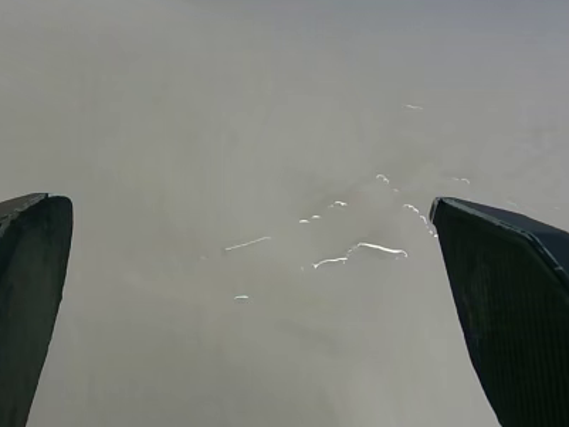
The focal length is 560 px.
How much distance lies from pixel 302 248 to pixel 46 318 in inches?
3.11

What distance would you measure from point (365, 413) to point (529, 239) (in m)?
0.069

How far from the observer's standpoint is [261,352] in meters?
0.135

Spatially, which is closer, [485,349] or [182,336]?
[485,349]

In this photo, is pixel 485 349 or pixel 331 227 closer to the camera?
pixel 485 349

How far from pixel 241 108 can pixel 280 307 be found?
62 millimetres

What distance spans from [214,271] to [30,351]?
0.068m

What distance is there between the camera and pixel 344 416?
5.10 inches

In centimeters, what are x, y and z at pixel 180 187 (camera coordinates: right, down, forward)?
(-2.9, -0.7, 14.9)

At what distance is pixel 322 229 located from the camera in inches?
6.09

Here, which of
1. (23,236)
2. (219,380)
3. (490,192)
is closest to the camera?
(23,236)

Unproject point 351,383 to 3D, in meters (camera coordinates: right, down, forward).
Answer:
(0.015, 0.040, 0.134)

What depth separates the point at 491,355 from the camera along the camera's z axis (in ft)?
0.277

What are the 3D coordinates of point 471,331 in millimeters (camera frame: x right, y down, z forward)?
(29, 18, 90)

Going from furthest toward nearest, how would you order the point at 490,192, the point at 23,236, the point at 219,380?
the point at 490,192 > the point at 219,380 > the point at 23,236

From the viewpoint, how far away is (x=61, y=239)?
0.092 meters

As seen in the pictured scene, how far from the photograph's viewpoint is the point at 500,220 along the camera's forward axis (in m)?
0.084

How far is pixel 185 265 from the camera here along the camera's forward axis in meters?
0.139

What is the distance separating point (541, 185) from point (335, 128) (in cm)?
7.2

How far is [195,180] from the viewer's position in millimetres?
151

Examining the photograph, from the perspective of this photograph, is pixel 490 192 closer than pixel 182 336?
No

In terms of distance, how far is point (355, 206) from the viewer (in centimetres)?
16.1

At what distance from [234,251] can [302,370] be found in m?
0.034
